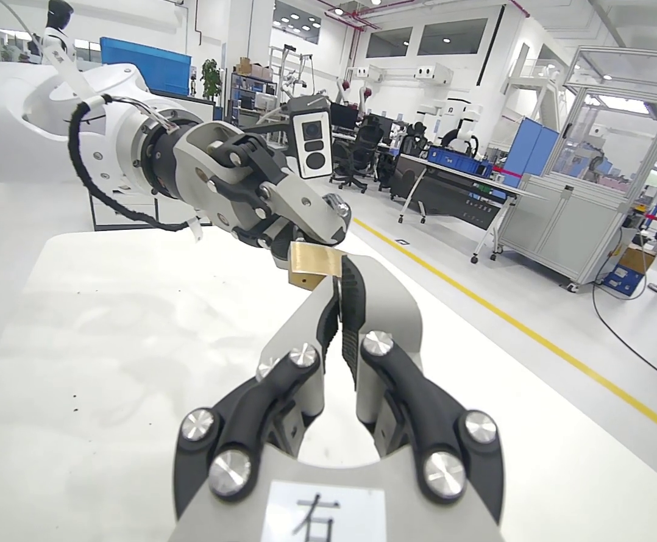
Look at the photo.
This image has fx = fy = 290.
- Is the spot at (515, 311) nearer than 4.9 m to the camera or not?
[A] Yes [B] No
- [A] Yes
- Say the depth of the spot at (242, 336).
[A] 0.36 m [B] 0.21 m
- [A] 0.36 m
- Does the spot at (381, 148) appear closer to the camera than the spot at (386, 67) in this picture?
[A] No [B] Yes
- [B] Yes
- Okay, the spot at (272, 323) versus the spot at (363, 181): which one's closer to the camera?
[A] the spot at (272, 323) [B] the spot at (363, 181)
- [A] the spot at (272, 323)
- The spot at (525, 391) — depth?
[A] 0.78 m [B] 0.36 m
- [B] 0.36 m
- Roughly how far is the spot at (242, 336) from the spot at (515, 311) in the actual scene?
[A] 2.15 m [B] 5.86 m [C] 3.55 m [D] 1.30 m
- [A] 2.15 m
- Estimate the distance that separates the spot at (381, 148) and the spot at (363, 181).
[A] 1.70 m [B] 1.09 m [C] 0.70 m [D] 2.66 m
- [C] 0.70 m
